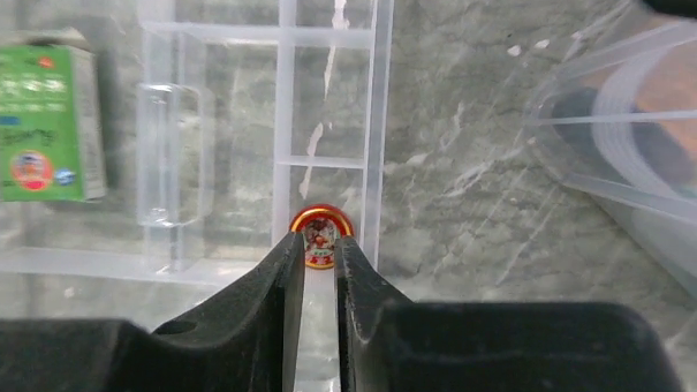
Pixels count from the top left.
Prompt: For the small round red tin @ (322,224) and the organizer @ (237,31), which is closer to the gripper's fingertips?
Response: small round red tin

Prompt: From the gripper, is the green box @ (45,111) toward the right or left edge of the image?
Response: left

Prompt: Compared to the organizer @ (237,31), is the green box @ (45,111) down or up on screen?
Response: down

